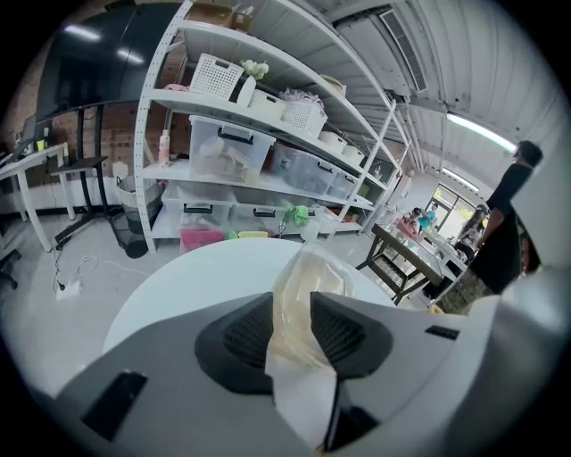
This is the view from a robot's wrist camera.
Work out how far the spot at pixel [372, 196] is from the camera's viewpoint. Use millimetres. 2204 mm
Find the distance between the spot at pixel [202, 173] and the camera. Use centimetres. 57.8 cm
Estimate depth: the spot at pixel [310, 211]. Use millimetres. 1262 mm
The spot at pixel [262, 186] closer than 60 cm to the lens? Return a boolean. False
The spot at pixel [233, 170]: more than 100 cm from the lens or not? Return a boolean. False
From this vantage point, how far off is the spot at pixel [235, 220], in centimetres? 92.2 cm
